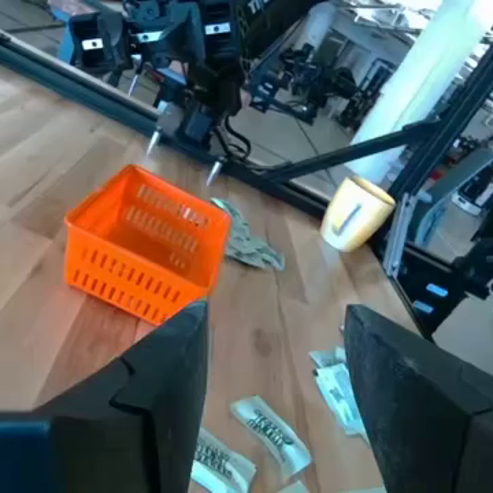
Q1. Does the bright-orange plastic bin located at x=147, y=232 lie left or right of the jaws?
A1. left

Q2. Gripper-to-white packet located at x=249, y=410 alignment offset, please. Roughly is fine. Say it as you would aloud.
A2. left one centimetre / down sixteen centimetres

Q3. I need the approach-axis distance from the fingertips to the bright-orange plastic bin. Roughly is fine. Say it as you would aloud.
A3. thirty-three centimetres

Q4. Tell me how far into the scene the white packet located at x=249, y=410 sits, measured from the camera. Roughly is fine. Say it as you would aloud.
A4. thirty-two centimetres

